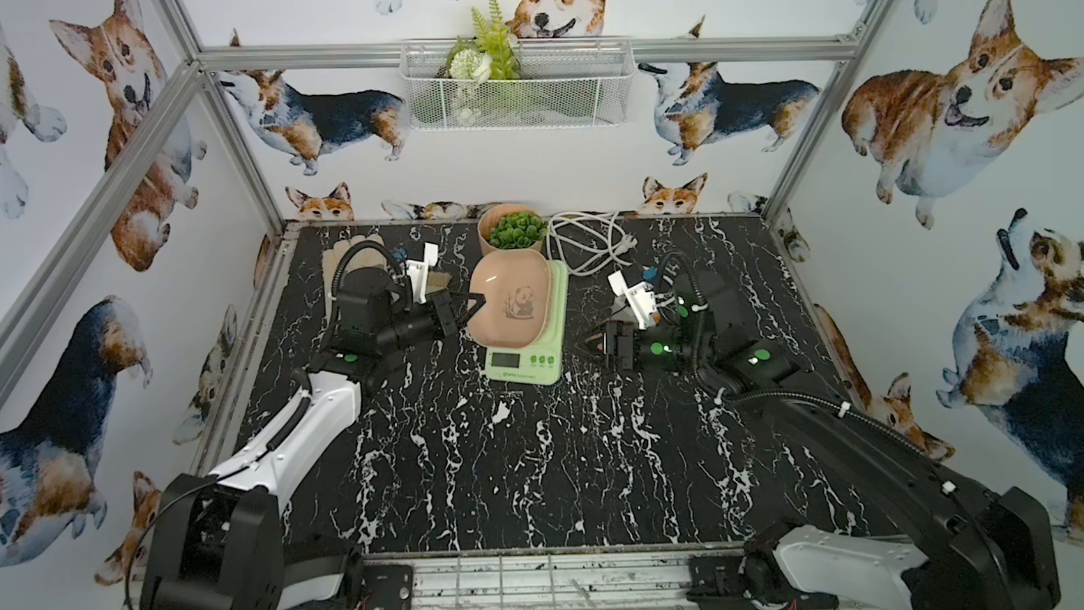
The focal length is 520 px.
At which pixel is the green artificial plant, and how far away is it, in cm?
(513, 232), 102.7 cm
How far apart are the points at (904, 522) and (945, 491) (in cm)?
4.6
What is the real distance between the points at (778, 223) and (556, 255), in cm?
56.2
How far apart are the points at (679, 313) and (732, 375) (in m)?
0.092
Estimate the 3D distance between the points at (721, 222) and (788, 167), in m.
0.183
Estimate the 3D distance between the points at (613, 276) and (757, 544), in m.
0.391
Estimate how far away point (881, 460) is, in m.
0.469
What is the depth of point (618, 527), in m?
0.815
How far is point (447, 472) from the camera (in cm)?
86.9
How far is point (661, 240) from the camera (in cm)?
120.8
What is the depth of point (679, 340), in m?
0.659
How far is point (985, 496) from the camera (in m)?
0.431
